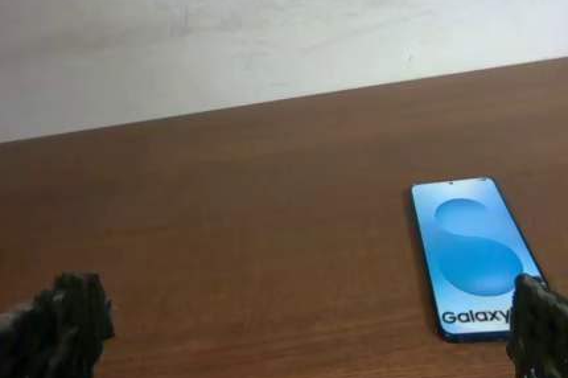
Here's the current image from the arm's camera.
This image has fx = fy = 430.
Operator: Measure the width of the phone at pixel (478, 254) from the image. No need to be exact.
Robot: 3 inches
